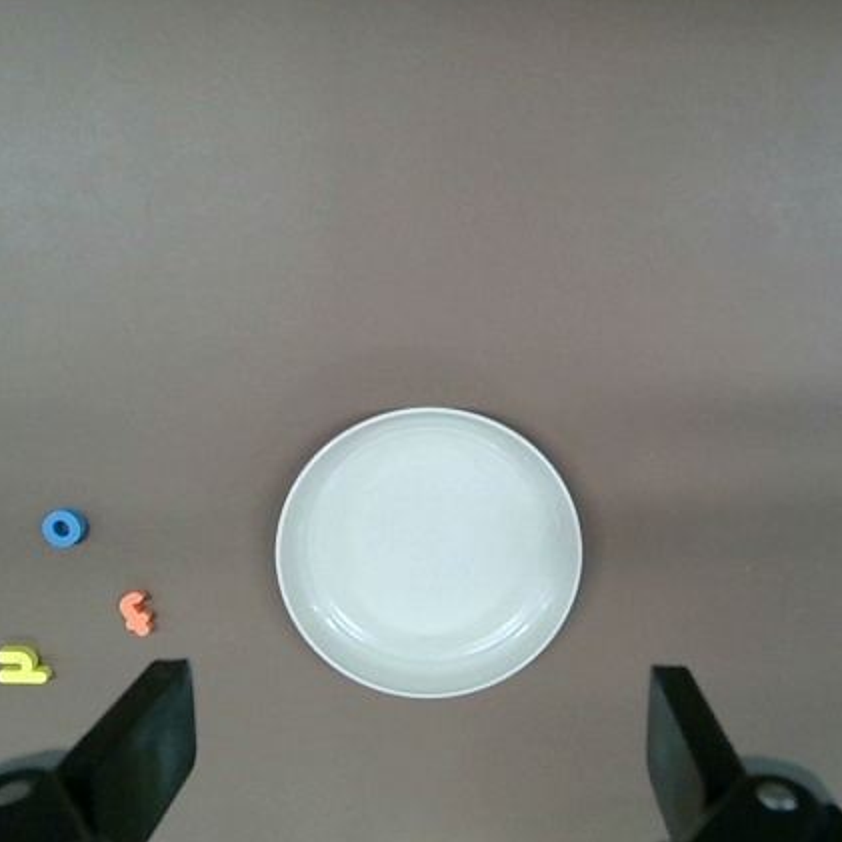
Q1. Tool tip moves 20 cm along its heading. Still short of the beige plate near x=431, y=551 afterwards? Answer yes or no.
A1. yes

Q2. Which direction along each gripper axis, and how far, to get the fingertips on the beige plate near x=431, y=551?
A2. 1.8 cm left, then 8.2 cm down, then 35.2 cm forward

